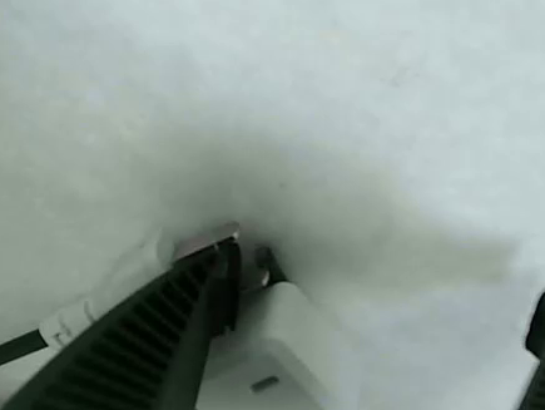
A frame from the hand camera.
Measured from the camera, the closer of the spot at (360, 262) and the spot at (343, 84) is the spot at (343, 84).
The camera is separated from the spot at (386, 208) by 0.146 m.
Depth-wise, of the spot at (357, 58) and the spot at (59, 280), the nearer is the spot at (357, 58).
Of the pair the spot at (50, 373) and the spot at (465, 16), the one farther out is the spot at (465, 16).
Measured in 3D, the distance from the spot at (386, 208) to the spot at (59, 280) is 0.092 m.
